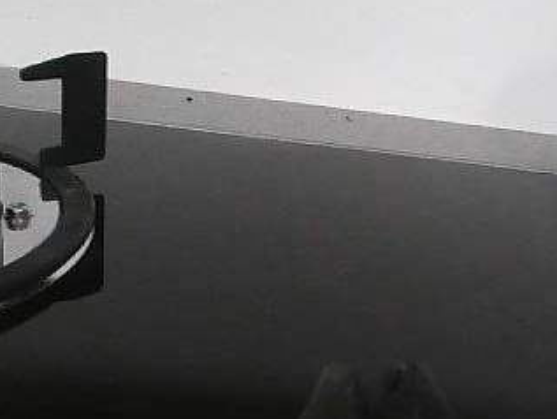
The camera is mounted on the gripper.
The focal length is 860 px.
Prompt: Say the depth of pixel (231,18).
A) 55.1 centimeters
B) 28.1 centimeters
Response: A

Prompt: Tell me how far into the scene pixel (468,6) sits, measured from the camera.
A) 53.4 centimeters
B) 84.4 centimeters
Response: A

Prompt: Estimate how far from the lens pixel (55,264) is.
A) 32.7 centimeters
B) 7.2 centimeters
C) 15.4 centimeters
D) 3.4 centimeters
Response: A

